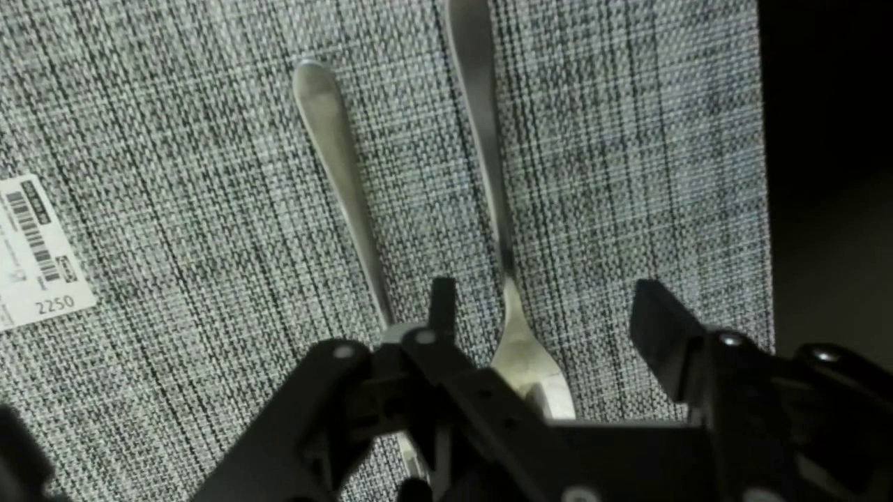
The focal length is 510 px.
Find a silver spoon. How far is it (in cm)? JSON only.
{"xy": [525, 364], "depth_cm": 18.5}
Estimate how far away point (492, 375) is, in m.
0.100
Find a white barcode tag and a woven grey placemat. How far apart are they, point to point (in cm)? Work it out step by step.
White barcode tag: at (44, 288), depth ≈ 16.3 cm
Woven grey placemat: at (150, 123), depth ≈ 15.4 cm
Difference in the image plane ≈ 6.3 cm
Depth difference = 16.3 − 15.4 = 0.9 cm
Total distance = √(difference in the image plane² + depth difference²) = √(6.3² + 0.9²) = 6.4 cm
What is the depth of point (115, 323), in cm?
16.9
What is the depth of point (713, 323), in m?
0.196
